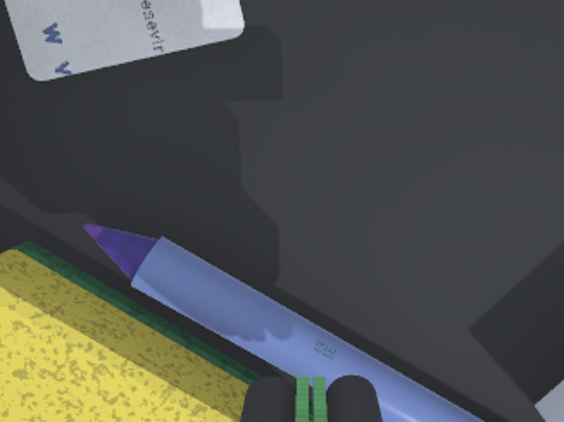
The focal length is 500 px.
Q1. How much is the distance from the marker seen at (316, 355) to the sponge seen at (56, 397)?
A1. Around 5.9 cm, point to point.

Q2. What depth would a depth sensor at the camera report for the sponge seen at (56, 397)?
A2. 11.5 cm, roughly.

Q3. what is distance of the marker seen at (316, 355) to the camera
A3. 12.4 cm.

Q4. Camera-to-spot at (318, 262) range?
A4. Depth: 13.2 cm.

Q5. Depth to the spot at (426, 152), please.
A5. About 12.4 cm from the camera.

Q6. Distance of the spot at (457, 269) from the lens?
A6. About 13.0 cm from the camera.

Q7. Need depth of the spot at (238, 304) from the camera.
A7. Close to 12.2 cm.

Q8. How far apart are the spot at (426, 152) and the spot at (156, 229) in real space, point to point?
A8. Roughly 7.3 cm.

